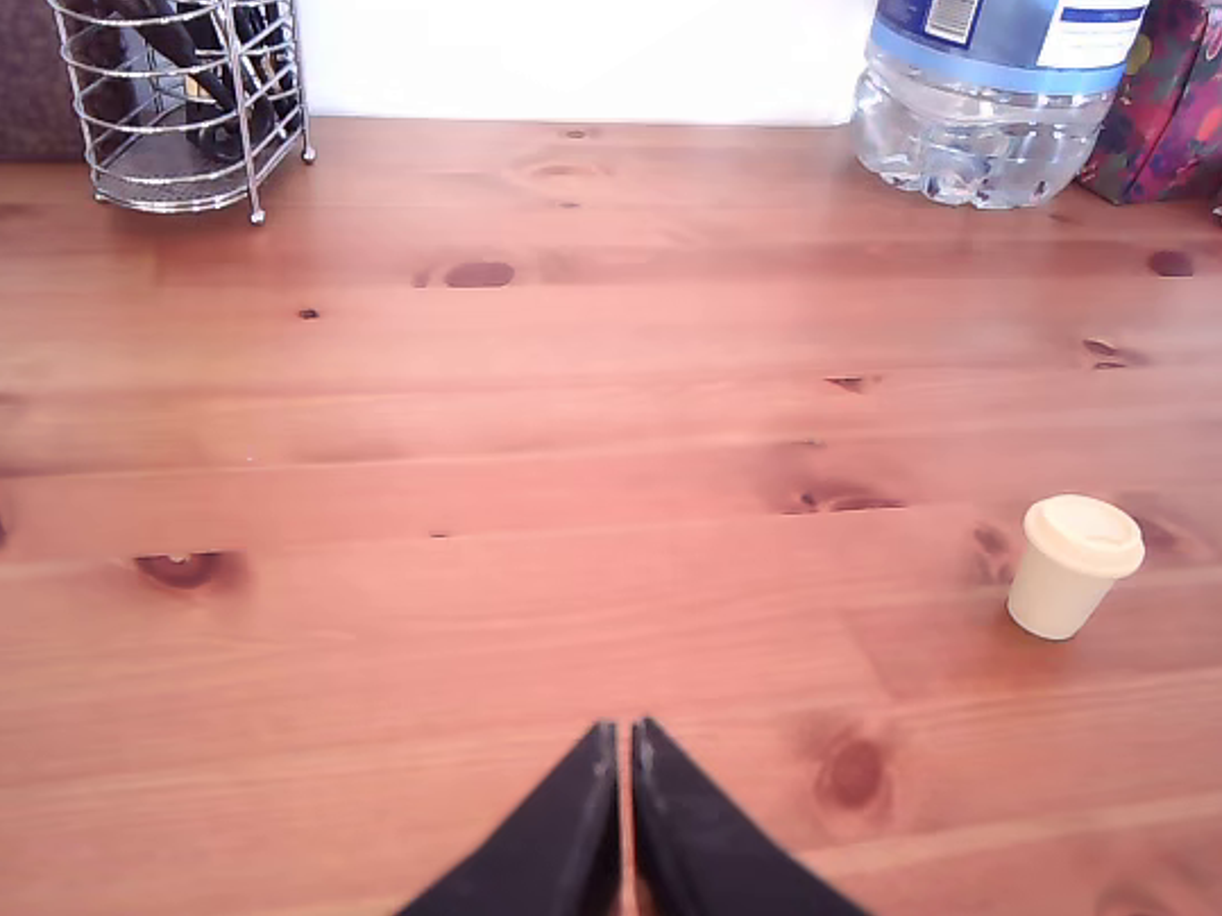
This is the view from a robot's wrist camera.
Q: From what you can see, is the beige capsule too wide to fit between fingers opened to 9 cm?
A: nope
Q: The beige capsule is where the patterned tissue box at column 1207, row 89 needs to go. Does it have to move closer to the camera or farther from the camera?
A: closer
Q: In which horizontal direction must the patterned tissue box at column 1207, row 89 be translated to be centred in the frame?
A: left
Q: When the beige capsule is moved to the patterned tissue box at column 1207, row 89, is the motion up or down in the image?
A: up
